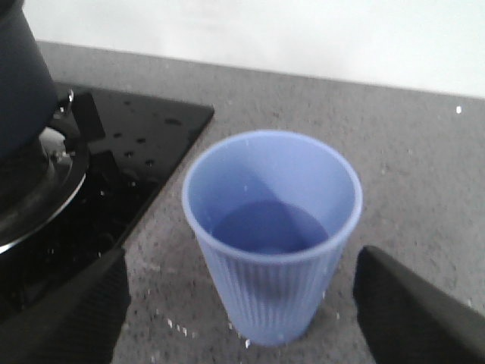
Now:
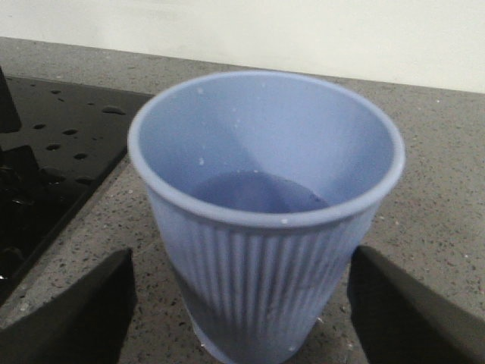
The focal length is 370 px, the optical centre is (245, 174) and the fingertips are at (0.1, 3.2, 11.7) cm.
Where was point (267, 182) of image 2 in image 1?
[283, 209]
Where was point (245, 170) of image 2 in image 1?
[268, 199]
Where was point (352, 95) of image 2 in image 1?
[334, 155]
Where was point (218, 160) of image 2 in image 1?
[248, 192]
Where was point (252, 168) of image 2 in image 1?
[273, 198]
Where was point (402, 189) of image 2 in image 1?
[406, 197]
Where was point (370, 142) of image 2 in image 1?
[344, 188]
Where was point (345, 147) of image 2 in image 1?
[331, 189]
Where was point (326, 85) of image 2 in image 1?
[320, 145]
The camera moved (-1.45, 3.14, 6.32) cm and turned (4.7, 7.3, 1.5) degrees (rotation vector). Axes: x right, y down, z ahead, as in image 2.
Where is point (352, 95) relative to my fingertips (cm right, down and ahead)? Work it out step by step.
In image 1: (334, 155)
Lens distortion: small
With the camera's turn undone = (334, 155) rotated by (-4.7, -7.3, -1.5) degrees = (285, 184)
Shift in y = 184 − 95 = 89 px
Pixels from centre = 184 − 174 = 10 px
Depth = (focal length × move down − pixels from centre × move ahead) / shift = (370 × 3.14 − 10 × 6.32) / 89 = (1161.8 − 63.2) / 89 = 1098.6 / 89 = 12.3 cm
Right of the camera = (x − centre x) × depth / focal length = (352 − 245) × 12.3 / 370 = 3.6 cm
Down from the camera = (y − centre y) × depth / focal length = (95 − 174) × 12.3 / 370 = -2.6 cm
From the fingertips = (right, down, depth) − fingertips = (3.6, -2.6, 12.3) − (0.1, 3.2, 11.7) = (3.5, -5.8, 0.6) cm
Between the fingers? no
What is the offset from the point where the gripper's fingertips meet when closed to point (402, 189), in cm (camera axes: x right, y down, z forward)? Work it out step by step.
In image 1: (406, 197)
Lens distortion: small
With the camera's turn undone = (406, 197) rotated by (-4.7, -7.3, -1.5) degrees = (355, 223)
Shift in x = 355 − 402 = -47 px
Pixels from centre = 355 − 245 = 110 px
Depth = (focal length × move right − pixels from centre × move ahead) / shift = (370 × (-1.45) − 110 × 6.32) / (-47) = (-536.5 − 695.2) / (-47) = -1231.7 / (-47) = 26.2 cm
Right of the camera = (x − centre x) × depth / focal length = (402 − 245) × 26.2 / 370 = 11.1 cm
Down from the camera = (y − centre y) × depth / focal length = (189 − 174) × 26.2 / 370 = 1.1 cm
From the fingertips = (right, down, depth) − fingertips = (11.1, 1.1, 26.2) − (0.1, 3.2, 11.7) = (11.0, -2.1, 14.5) cm
Between the fingers? no
